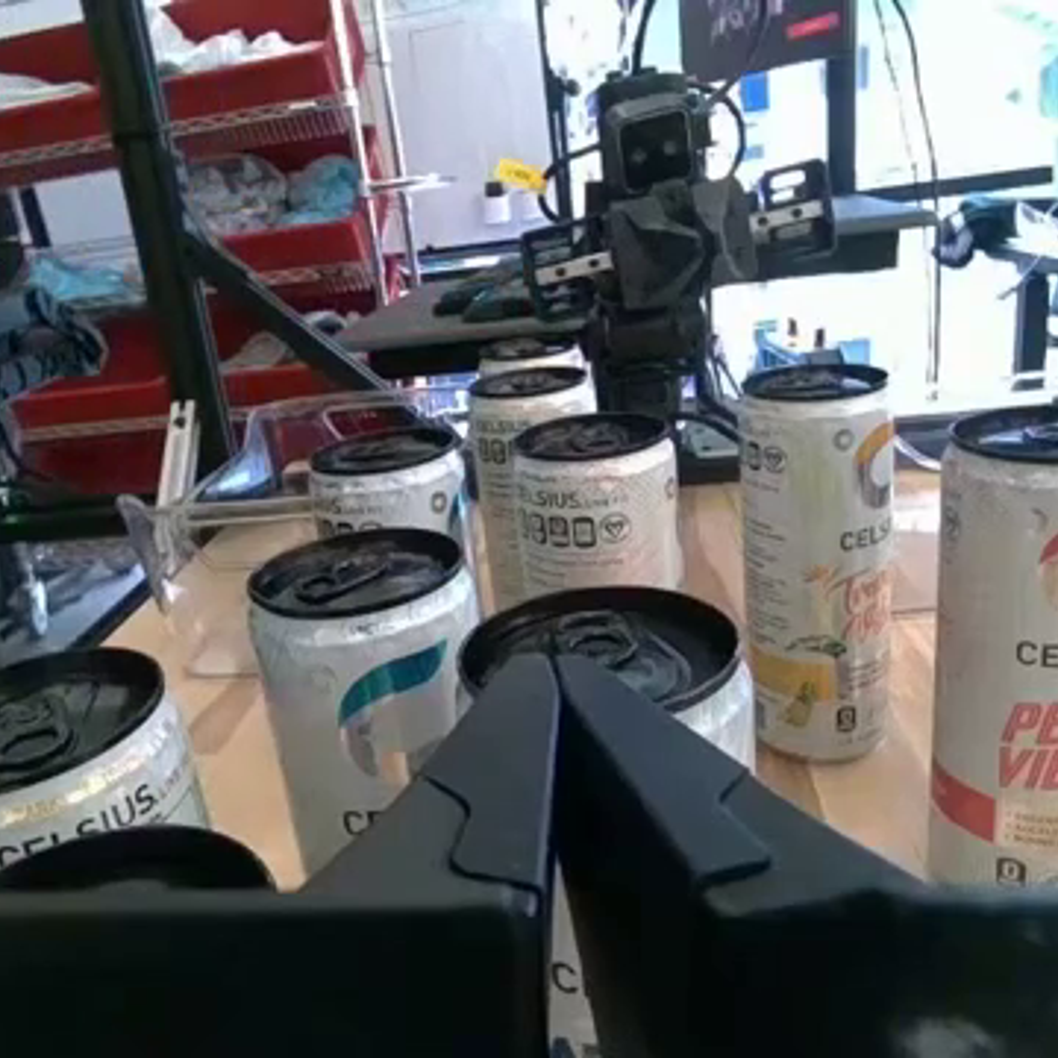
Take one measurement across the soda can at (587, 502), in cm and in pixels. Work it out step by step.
True size: about 5.5 cm
Edge pixels: (517, 506), (675, 499)
Size in pixels = sqrt((675 - 517)^2 + (506 - 499)^2) = 158 px
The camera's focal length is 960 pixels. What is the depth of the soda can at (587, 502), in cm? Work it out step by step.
Distance = focal length * true size / size in pixels = 960 * 5.5 / 158 = 33.4 cm
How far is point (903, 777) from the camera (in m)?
0.366
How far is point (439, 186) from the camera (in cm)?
340.3
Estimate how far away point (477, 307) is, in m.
1.582
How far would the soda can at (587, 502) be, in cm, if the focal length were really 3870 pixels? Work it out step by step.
Distance = focal length * true size / size in pixels = 3870 * 5.5 / 158 = 134.7 cm
